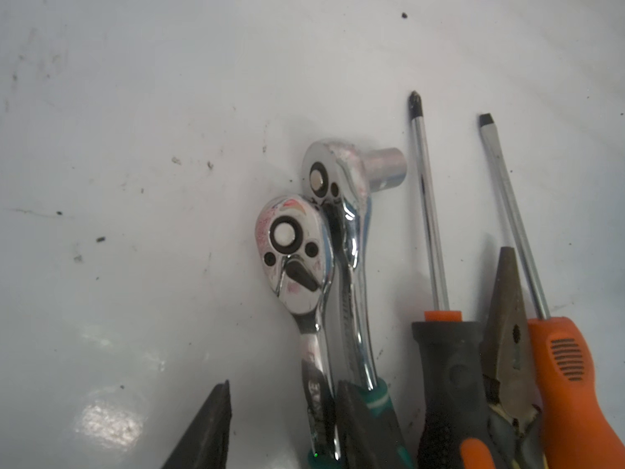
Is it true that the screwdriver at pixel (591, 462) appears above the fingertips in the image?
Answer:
No.
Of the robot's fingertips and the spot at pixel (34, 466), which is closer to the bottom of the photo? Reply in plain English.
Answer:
The spot at pixel (34, 466) is closer to the bottom edge than the robot's fingertips.
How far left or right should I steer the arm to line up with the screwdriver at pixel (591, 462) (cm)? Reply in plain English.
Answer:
Lining my fingers up with the screwdriver at pixel (591, 462) takes a sideways move of 12.4 cm to the right.
